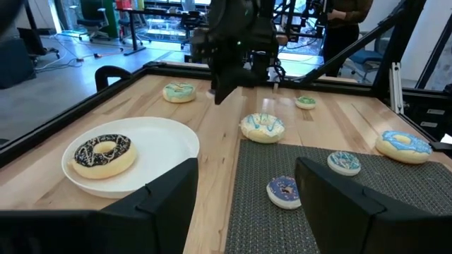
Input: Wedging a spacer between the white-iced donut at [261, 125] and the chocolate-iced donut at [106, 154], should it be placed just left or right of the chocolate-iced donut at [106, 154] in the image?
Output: right
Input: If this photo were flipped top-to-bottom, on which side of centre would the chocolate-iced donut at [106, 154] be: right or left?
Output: left
